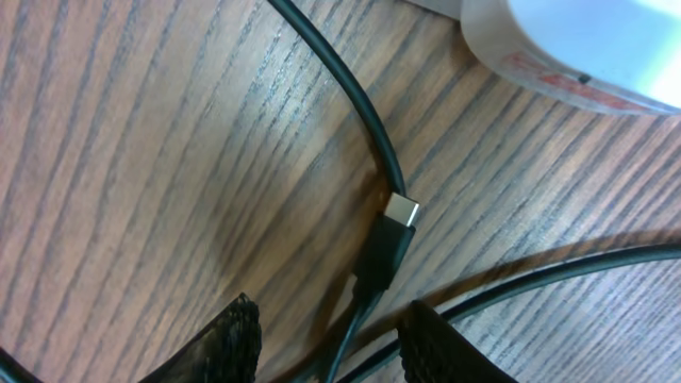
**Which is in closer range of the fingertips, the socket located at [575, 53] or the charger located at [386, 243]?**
the charger

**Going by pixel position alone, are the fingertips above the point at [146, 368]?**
yes

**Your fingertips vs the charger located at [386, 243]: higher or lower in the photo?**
lower

